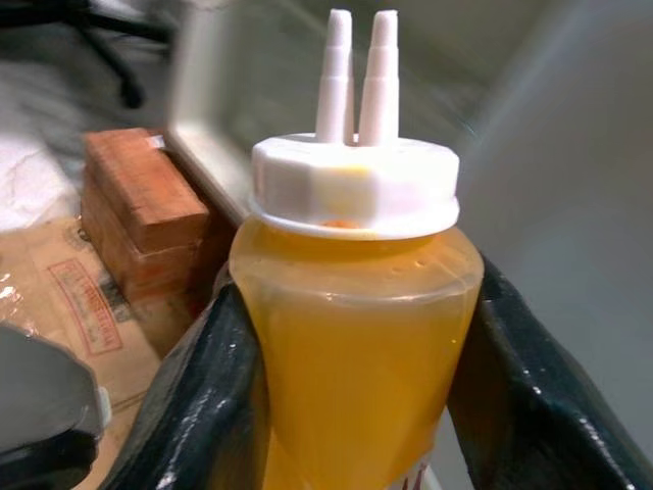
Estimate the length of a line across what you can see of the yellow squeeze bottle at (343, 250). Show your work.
Actual span ≈ 4.2 cm
Edges: (232, 250), (474, 250)
Span in the image = 474 - 232 = 242 px
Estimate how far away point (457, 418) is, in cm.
7.5
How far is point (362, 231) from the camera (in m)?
0.060
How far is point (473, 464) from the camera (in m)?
0.070
